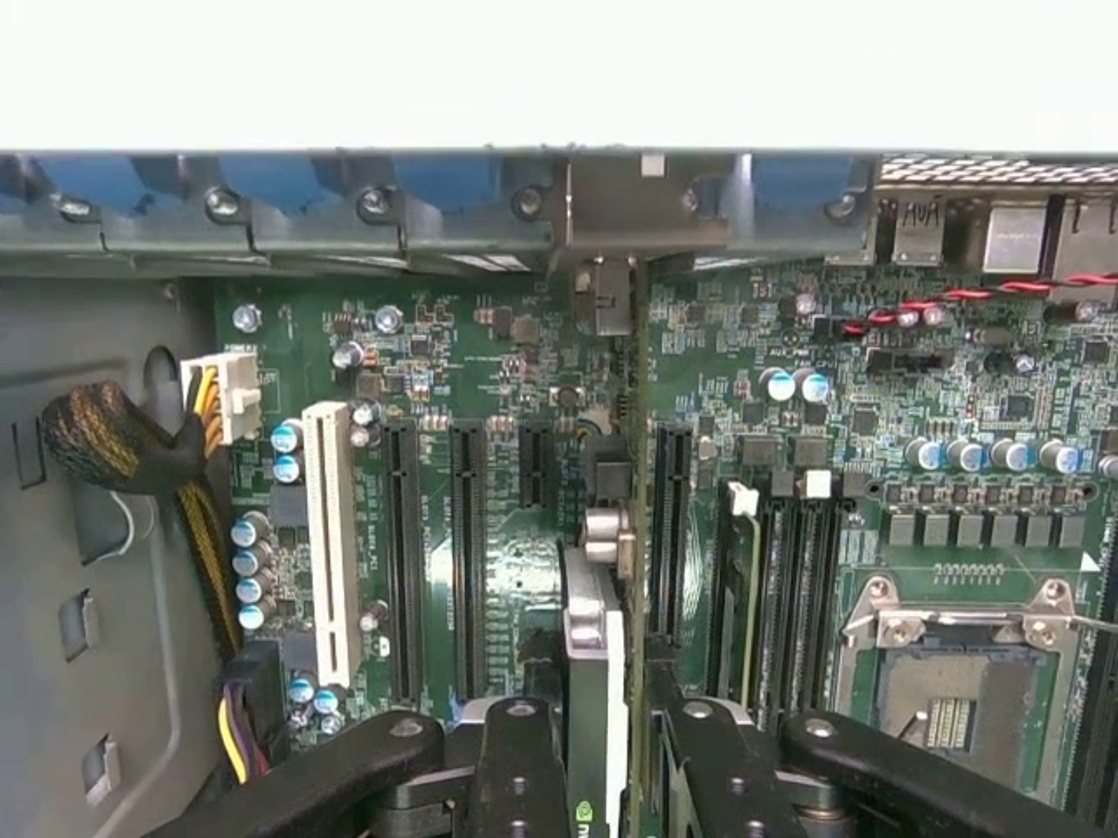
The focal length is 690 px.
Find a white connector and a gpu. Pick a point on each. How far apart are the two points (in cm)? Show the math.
White connector: at (327, 522), depth ~ 20.3 cm
Gpu: at (594, 632), depth ~ 12.9 cm
Difference in the image plane ~ 7.6 cm
Depth difference = 20.3 - 12.9 = 7.4 cm
Distance = sqrt(difference in the image plane**2 + depth difference**2) = sqrt(7.6**2 + 7.4**2) = 10.6 cm
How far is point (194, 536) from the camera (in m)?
0.200
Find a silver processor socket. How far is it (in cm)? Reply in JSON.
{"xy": [963, 673], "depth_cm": 22.0}
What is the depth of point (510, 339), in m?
0.203
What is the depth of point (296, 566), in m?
0.216
